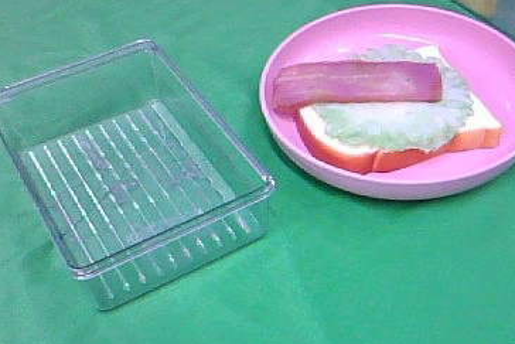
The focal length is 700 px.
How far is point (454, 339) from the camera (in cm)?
41.4
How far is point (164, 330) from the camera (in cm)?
42.3
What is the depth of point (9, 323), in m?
0.430
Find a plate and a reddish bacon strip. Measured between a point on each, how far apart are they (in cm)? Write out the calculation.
Plate: at (505, 78), depth ≈ 54.6 cm
Reddish bacon strip: at (303, 85), depth ≈ 52.9 cm
Offset across the image ≈ 15.8 cm
Depth offset = 54.6 - 52.9 = 1.7 cm
Straight-line distance = sqrt(offset across the image^2 + depth offset^2) = sqrt(15.8^2 + 1.7^2) = 15.9 cm
